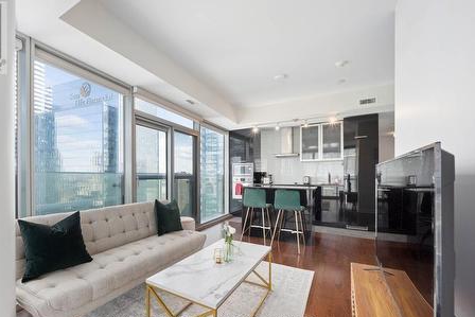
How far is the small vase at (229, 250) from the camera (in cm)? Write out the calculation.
Edge pixels: (229, 240), (228, 262)
Real span ≈ 20.5 cm
Span in pixels = √((229 − 228)² + (262 − 240)²) = 22 px
Focal length ≈ 220 px
Distance = focal length × real span ÷ span in pixels = 220 × 20.5 ÷ 22 = 205.0 cm
